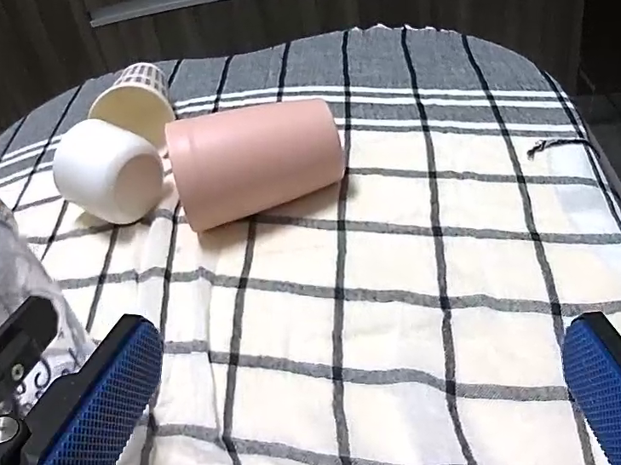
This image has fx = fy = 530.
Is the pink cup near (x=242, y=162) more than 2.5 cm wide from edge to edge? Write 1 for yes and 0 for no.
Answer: 1
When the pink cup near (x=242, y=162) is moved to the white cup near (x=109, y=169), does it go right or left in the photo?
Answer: left
